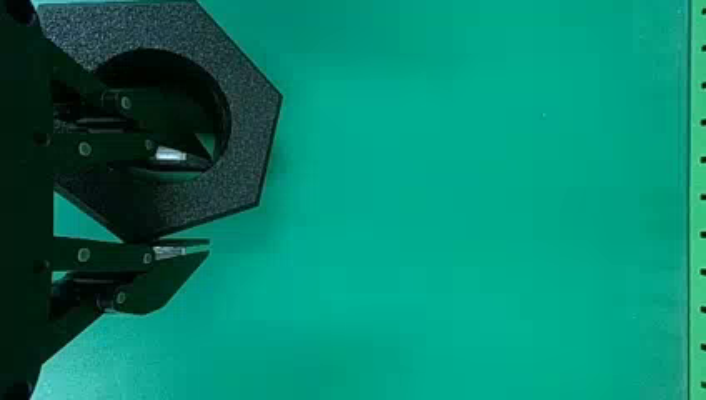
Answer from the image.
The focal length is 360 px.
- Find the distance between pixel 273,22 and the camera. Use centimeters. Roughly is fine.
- 39 centimeters
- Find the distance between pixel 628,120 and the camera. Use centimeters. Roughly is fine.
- 46 centimeters
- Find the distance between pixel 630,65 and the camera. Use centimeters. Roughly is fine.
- 46 centimeters
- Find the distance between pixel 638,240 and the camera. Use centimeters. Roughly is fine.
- 47 centimeters
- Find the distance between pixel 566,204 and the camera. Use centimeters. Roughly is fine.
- 45 centimeters
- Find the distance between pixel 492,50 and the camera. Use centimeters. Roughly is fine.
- 43 centimeters
